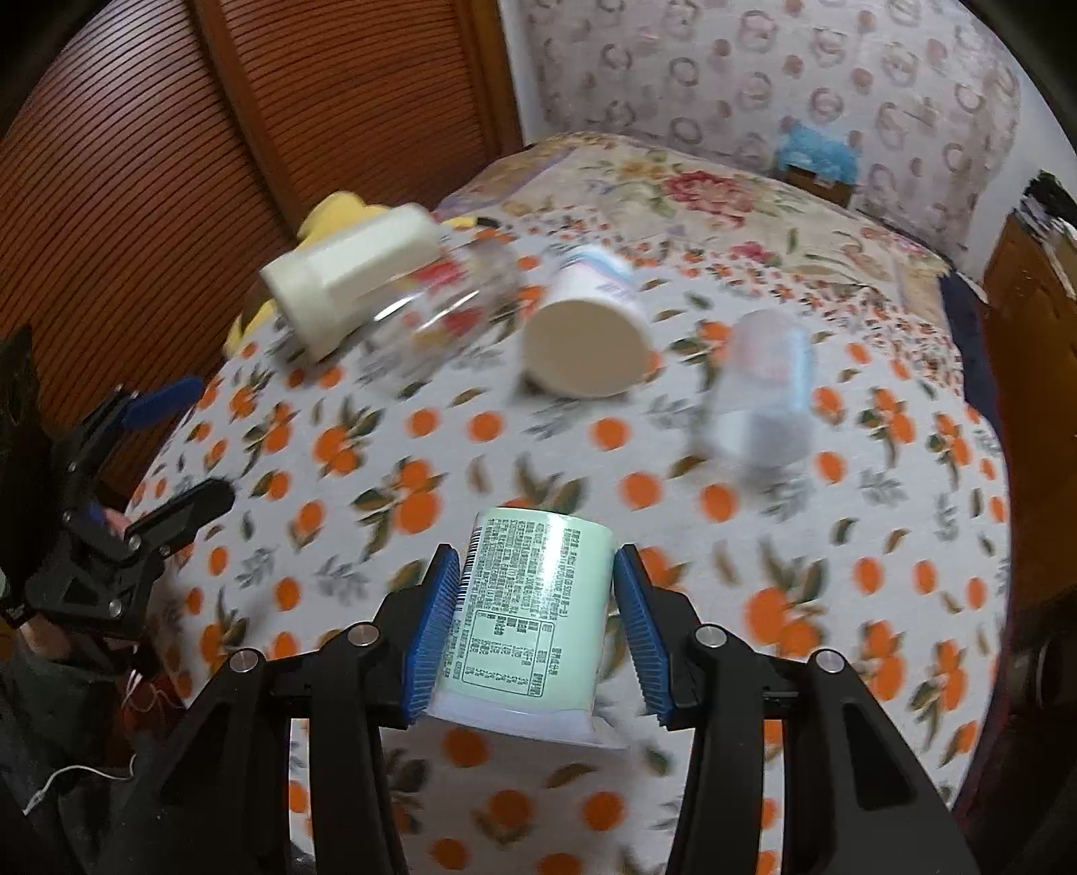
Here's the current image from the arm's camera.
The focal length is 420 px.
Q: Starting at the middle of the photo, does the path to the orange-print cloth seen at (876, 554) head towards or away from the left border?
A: away from
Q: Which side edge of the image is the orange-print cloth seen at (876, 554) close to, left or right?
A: right
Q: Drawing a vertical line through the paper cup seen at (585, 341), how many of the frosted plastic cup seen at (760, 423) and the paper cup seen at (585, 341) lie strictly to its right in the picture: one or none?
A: one
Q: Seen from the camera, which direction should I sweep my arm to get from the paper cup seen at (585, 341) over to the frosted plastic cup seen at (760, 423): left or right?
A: right
